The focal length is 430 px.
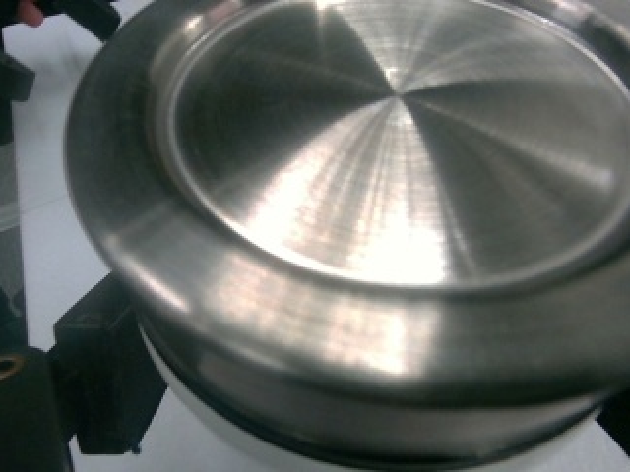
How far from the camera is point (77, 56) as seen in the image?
0.351 metres

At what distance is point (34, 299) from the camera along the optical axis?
21.2cm

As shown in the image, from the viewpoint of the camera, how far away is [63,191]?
258mm

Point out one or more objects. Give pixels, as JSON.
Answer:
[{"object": "brushed steel lid", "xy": [404, 148]}]

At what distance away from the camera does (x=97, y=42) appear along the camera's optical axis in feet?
1.196

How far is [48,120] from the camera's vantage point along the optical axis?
0.302 metres

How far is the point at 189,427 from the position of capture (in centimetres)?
16.9

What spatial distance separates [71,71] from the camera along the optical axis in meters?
0.339

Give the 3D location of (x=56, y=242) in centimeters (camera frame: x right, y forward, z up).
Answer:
(-14.1, 23.4, -0.4)

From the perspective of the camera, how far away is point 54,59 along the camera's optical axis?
35.0cm
